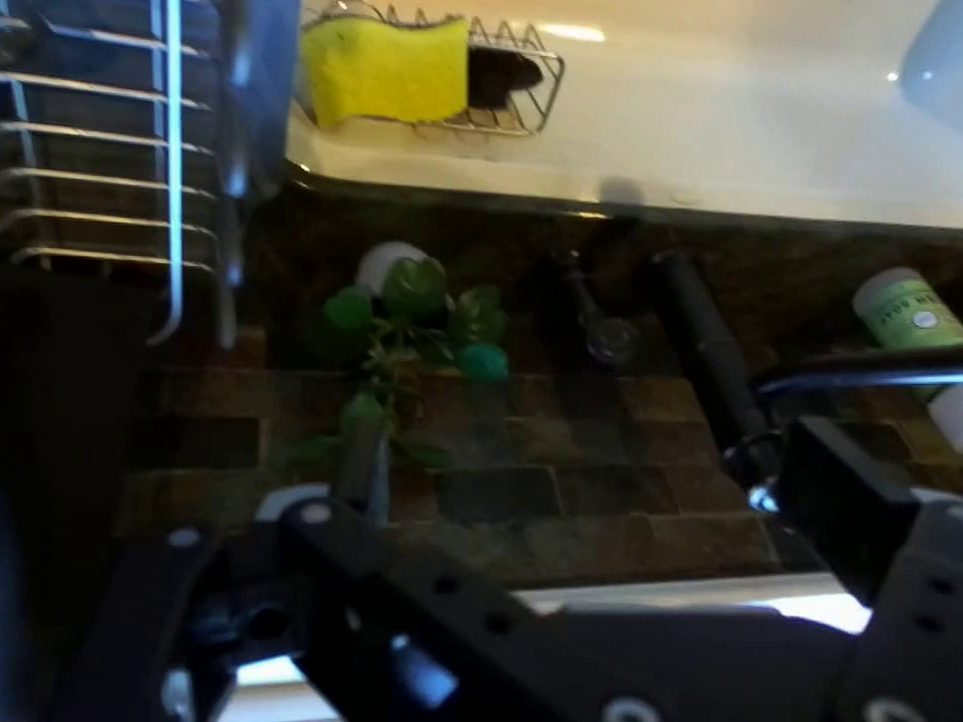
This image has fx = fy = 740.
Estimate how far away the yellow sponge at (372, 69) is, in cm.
54.1
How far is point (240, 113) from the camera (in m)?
0.397
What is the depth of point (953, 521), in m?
0.113
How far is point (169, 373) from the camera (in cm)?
57.9
